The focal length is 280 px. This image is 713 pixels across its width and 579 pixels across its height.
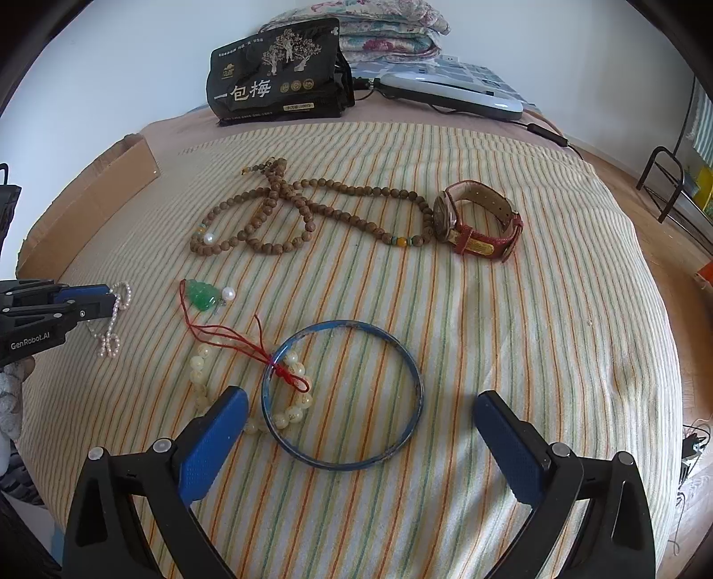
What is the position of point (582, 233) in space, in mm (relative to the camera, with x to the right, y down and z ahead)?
(184, -62, 162)

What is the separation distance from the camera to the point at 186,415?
11.3 cm

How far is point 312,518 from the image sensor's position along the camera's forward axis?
0.289ft

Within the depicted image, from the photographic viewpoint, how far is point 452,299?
140 millimetres

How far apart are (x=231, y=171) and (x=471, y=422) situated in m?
0.29

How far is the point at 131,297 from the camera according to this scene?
156 millimetres

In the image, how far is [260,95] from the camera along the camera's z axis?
11.54 inches

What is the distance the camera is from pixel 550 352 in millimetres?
119

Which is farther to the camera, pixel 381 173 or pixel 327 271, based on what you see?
pixel 381 173

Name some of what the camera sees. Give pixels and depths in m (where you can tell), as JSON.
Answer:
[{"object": "pale bead bracelet", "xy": [290, 411]}, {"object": "black snack bag", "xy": [278, 72]}, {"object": "blue bangle", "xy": [416, 377]}, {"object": "red-strapped watch", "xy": [478, 220], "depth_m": 0.168}, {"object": "green jade pendant", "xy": [202, 295], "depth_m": 0.149}]

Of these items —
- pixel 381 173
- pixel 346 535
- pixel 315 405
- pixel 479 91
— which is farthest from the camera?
pixel 479 91

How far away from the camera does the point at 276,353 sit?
0.13 m

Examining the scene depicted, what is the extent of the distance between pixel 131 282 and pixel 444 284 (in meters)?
0.23

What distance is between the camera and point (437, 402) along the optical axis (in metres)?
0.11

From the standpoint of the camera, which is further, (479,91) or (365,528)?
(479,91)

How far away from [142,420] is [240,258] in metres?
0.12

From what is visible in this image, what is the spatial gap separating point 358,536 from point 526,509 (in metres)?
0.07

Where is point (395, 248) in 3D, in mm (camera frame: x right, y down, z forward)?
(22, -36, 159)
